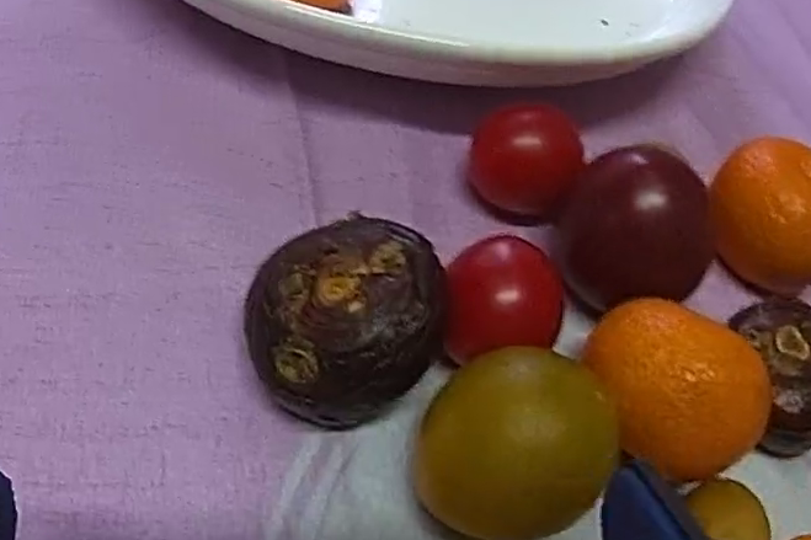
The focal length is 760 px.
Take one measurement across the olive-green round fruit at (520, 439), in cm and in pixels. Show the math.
Real size ~ 3.8 cm
Endpoints: (472, 538), (562, 357)
Size in pixels = sqrt((562 - 472)**2 + (538 - 357)**2) = 202 px
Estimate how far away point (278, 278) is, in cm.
15.7
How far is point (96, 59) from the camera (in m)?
0.220
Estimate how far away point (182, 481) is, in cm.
15.1
